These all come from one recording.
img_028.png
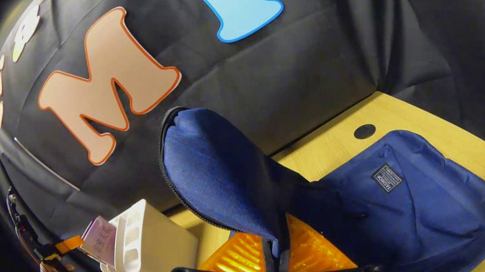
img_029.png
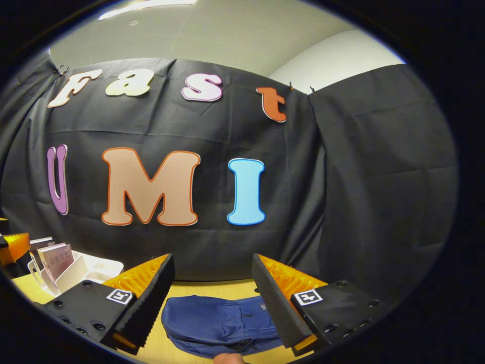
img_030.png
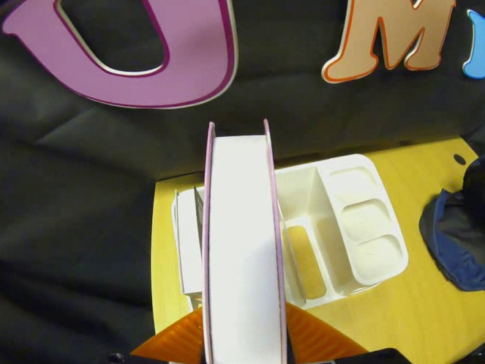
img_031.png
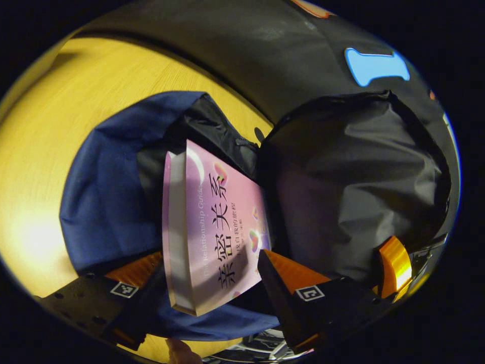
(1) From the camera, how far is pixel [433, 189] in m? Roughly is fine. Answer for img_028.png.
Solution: 0.16
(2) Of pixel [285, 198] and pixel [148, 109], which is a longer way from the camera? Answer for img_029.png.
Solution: pixel [285, 198]
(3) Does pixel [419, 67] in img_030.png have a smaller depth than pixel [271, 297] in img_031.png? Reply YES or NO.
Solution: NO
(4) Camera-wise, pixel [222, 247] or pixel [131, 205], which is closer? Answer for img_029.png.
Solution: pixel [131, 205]
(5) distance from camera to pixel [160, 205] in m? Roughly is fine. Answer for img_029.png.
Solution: 0.52
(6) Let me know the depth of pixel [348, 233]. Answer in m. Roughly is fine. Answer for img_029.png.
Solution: 0.63
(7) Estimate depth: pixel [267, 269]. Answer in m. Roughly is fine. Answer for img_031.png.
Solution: 0.11
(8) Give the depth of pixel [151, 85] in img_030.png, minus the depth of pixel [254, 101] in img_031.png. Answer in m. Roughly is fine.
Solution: -0.19
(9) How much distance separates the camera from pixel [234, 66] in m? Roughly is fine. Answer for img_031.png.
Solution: 0.28
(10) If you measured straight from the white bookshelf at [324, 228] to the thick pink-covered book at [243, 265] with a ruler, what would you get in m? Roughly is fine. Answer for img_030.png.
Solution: 0.33
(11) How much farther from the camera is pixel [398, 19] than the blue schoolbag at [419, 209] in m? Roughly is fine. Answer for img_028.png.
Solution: 0.17
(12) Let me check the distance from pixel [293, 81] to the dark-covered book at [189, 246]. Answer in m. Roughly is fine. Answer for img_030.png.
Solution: 0.30
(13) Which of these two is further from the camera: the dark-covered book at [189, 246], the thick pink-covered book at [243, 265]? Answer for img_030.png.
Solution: dark-covered book
